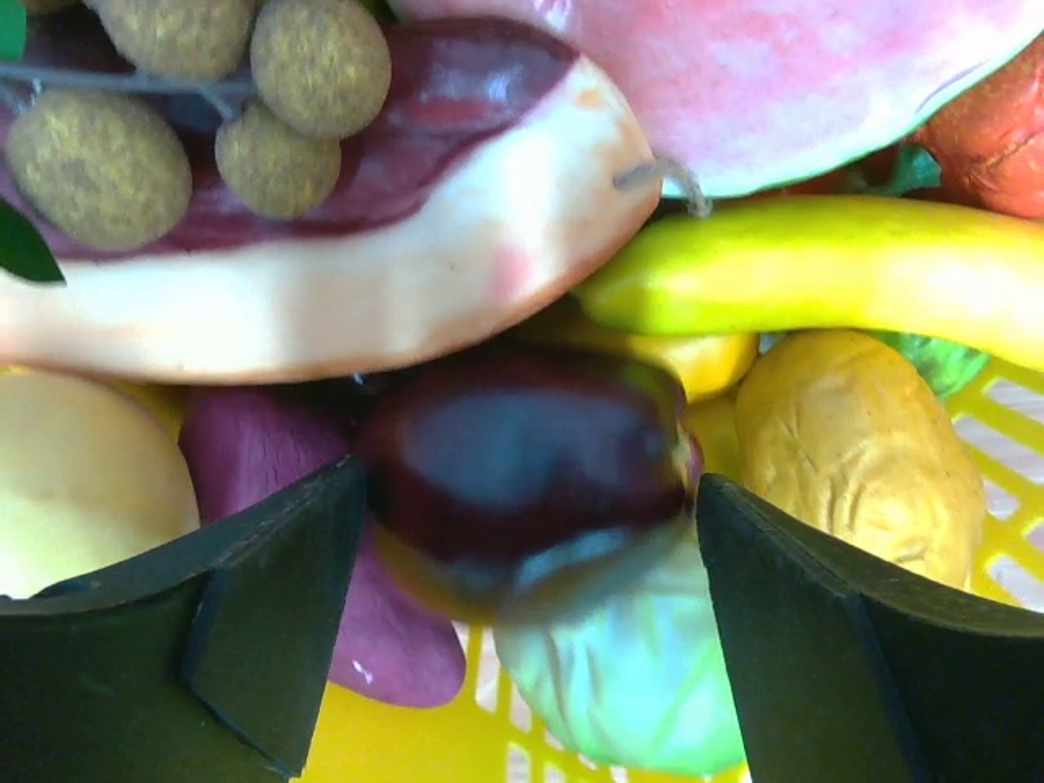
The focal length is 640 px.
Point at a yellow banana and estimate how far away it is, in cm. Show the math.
Position in the image: (816, 261)
Endpoints: (810, 327), (822, 196)
Size in the image = sqrt((822 - 810)^2 + (327 - 196)^2) = 132 px
Physical size: about 3.4 cm
Distance = focal length * physical size / size in the image = 640 * 3.4 / 132 = 16.5 cm
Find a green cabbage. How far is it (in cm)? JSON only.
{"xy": [637, 685], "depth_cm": 17.1}
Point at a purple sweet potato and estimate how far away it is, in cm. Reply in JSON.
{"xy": [261, 473], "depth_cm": 14.8}
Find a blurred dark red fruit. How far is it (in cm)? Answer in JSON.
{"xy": [522, 465], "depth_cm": 13.0}
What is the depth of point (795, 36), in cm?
12.5
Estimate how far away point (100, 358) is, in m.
0.138
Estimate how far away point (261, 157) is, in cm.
11.0
